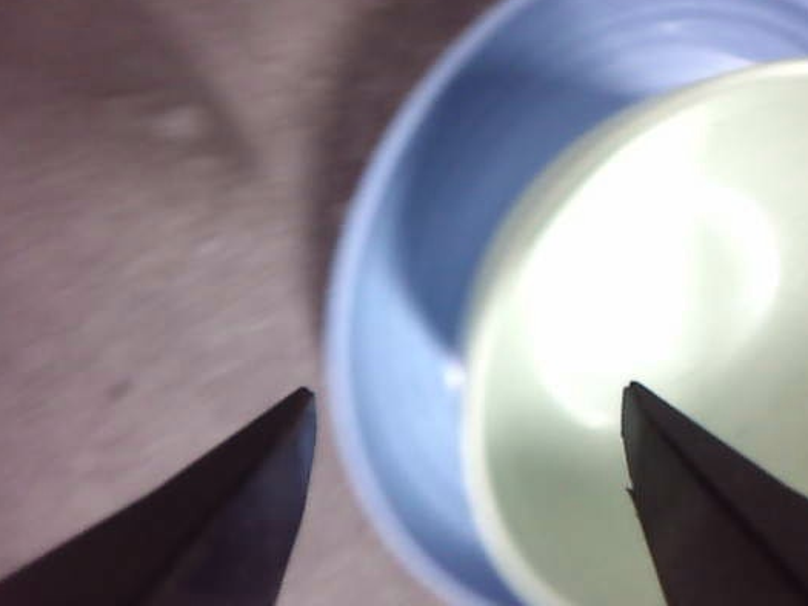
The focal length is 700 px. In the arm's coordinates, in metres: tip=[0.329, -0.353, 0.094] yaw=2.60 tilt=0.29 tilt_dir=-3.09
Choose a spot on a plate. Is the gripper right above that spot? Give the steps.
Plate: pixel (431, 253)
Going straight down, the gripper lands at: (466, 387)
Error right in the image: about 0.003 m
Error up in the image: about 0.015 m
Image right, in the arm's axes = (cos(yaw), sin(yaw)) = (cos(2.60), sin(2.60)) = (-0.857, 0.516)
Image up, in the arm's axes = (-sin(yaw), cos(yaw)) = (-0.516, -0.857)
Move = error right * image right + error up * image up = 0.003 * (-0.857, 0.516) + 0.015 * (-0.516, -0.857) = (-0.010, -0.011) m
New position = tip + move = (0.329, -0.353) + (-0.010, -0.011) = (0.319, -0.364) m
Distance to move = sqrt((-0.010)^2 + (-0.011)^2) = 0.015 m
Lined up (within 0.02 m)? 0.015 < 0.02, so yes
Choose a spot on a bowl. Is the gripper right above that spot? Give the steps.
Bowl: pixel (722, 331)
Going straight down, the gripper lands at: (466, 387)
Error right in the image: about 0.092 m
Error up in the image: about -0.016 m, after correcting for the viewing angle (in raw pixels, the point is above the landing spot)
Image right, in the arm's axes = (cos(yaw), sin(yaw)) = (cos(2.60), sin(2.60)) = (-0.857, 0.516)
Image up, in the arm's axes = (-sin(yaw), cos(yaw)) = (-0.516, -0.857)
Move = error right * image right + error up * image up = 0.092 * (-0.857, 0.516) + (-0.016) * (-0.516, -0.857) = (-0.071, 0.061) m
New position = tip + move = (0.329, -0.353) + (-0.071, 0.061) = (0.258, -0.292) m
Distance to move = sqrt((-0.071)^2 + 0.061^2) = 0.094 m
Lined up (within 0.02 m)? 0.094 >= 0.02, so no
